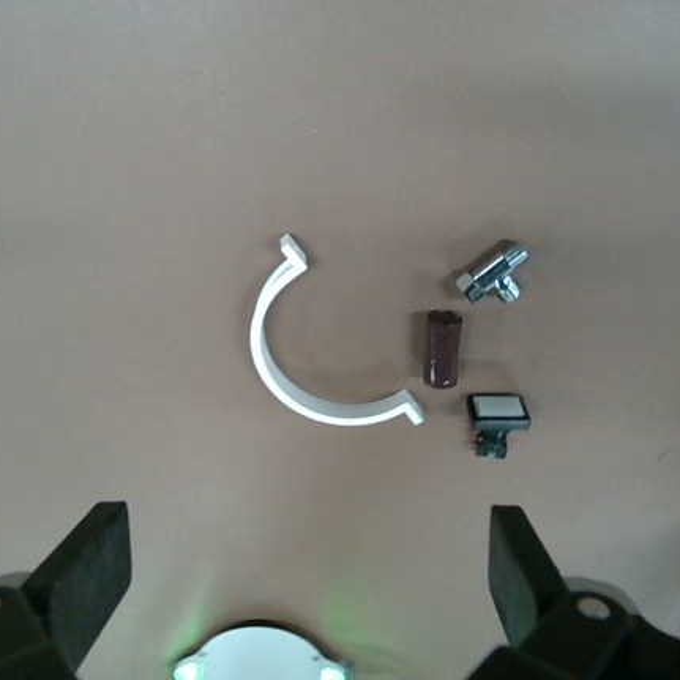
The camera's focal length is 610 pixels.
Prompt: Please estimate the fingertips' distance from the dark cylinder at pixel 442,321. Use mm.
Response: 348 millimetres

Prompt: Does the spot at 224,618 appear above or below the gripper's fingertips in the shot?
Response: below

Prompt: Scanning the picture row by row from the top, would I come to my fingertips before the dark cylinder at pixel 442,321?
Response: no

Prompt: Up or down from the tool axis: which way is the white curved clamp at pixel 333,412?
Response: down

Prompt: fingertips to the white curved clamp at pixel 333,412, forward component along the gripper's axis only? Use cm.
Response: 37.2 centimetres

